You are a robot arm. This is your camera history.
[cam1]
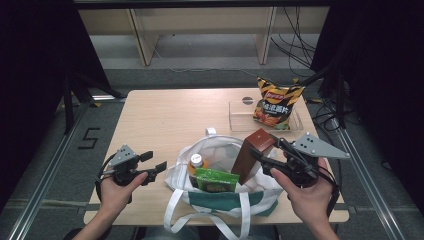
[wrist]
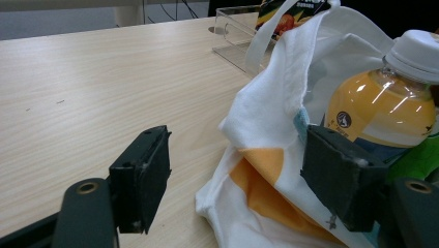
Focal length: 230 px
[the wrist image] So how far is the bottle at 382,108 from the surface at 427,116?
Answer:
1.0 in
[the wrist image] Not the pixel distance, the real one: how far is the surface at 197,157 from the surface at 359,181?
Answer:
7.7 in
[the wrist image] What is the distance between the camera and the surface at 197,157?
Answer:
9.8 in
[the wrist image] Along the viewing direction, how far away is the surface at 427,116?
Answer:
5.1 in
